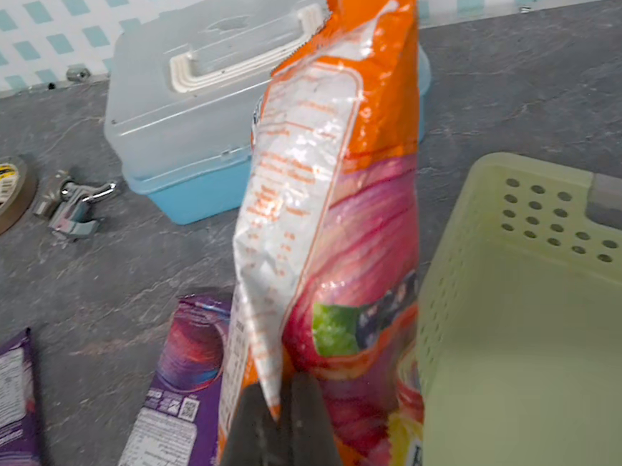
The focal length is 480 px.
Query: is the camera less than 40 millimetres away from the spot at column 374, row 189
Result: no
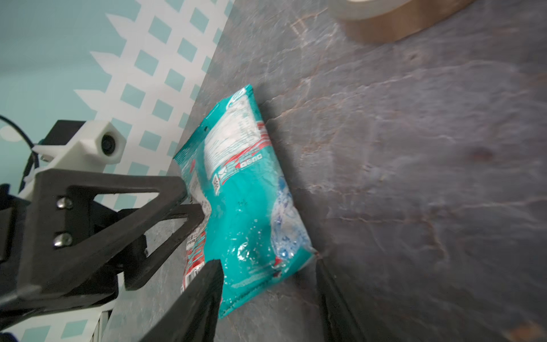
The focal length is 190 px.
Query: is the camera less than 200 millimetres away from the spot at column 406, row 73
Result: yes
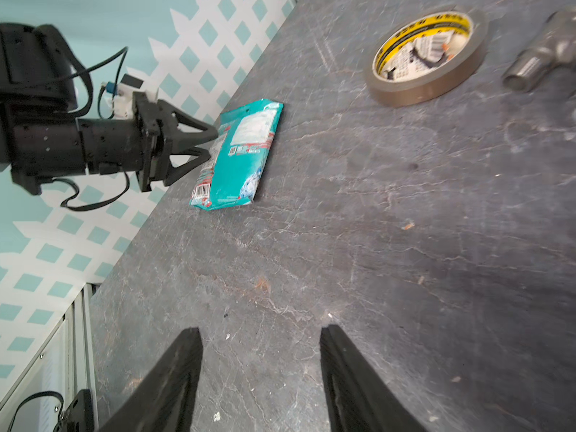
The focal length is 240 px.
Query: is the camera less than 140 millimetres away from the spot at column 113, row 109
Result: no
